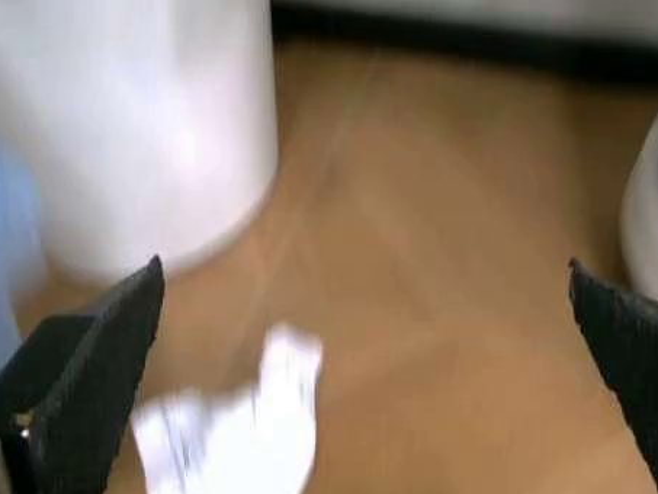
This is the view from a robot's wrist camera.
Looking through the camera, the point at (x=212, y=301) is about 50 centimeters away.
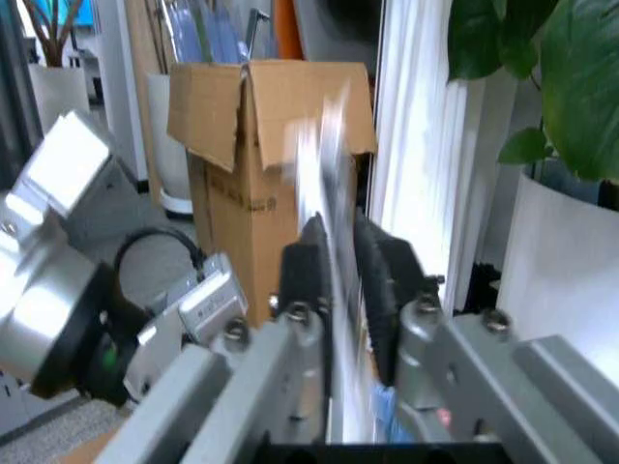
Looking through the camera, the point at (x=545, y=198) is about 52 centimeters away.
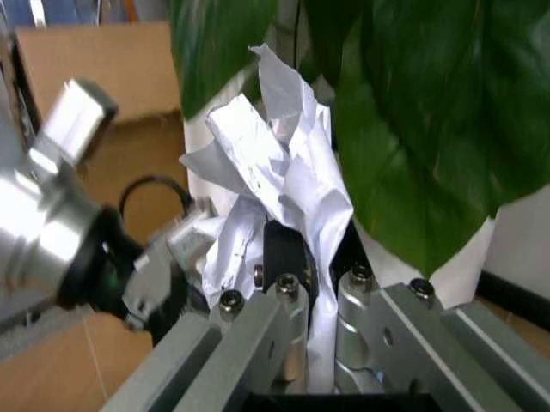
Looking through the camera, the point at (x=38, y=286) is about 22 centimeters away.
